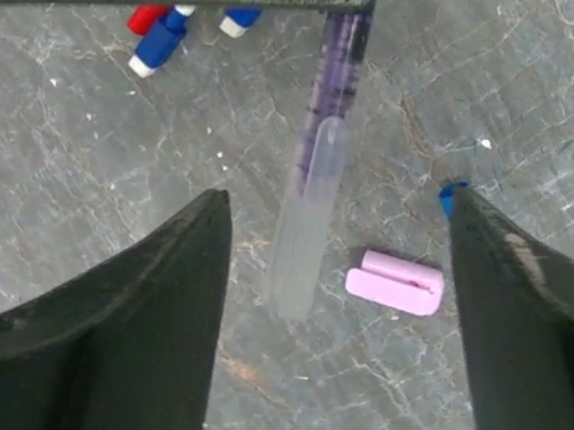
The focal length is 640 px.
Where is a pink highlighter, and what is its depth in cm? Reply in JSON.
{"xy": [399, 284], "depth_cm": 29.9}
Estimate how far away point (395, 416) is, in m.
0.344
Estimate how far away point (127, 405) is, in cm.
7.8
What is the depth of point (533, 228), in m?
0.288
